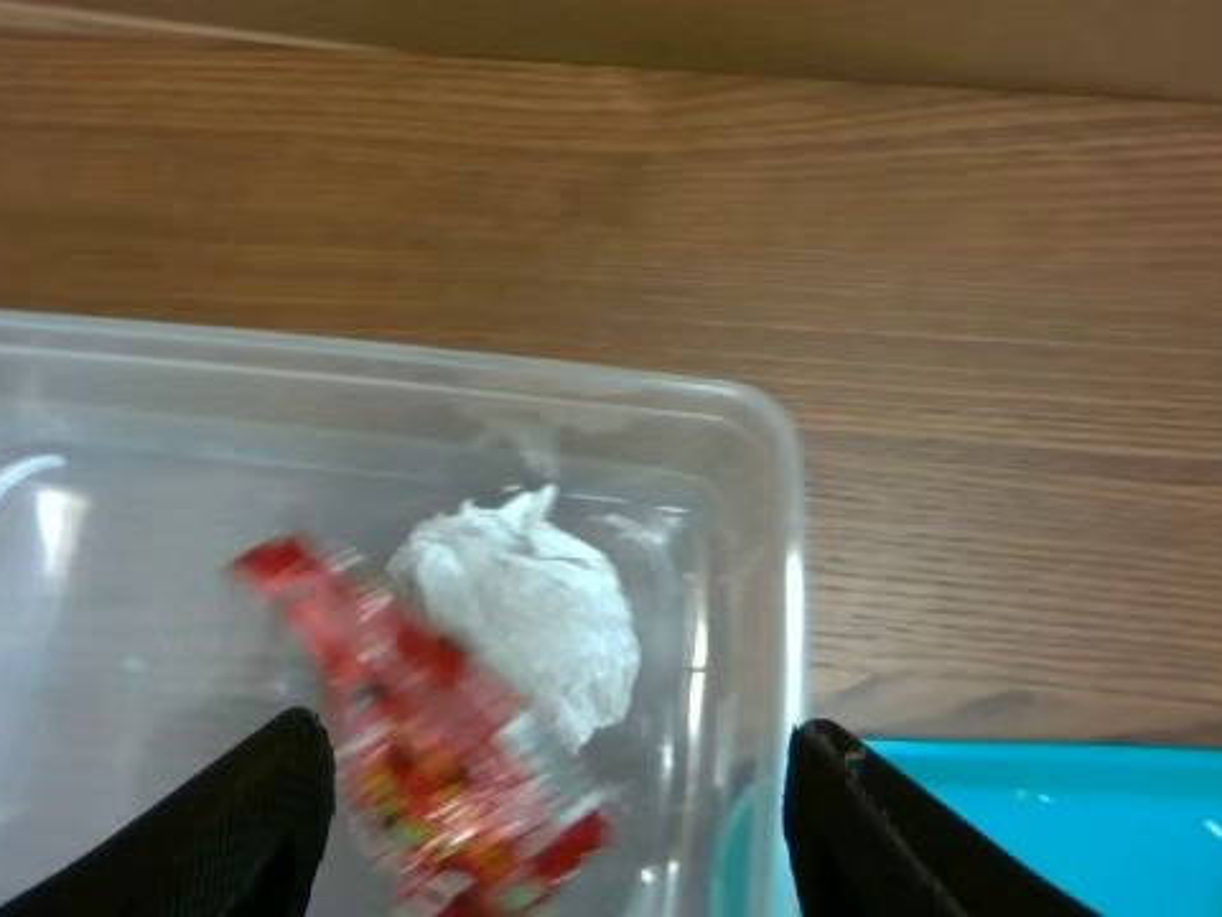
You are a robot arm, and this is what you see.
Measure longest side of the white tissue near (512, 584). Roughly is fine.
Approximately 9 centimetres

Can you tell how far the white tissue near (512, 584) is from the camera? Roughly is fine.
Approximately 28 centimetres

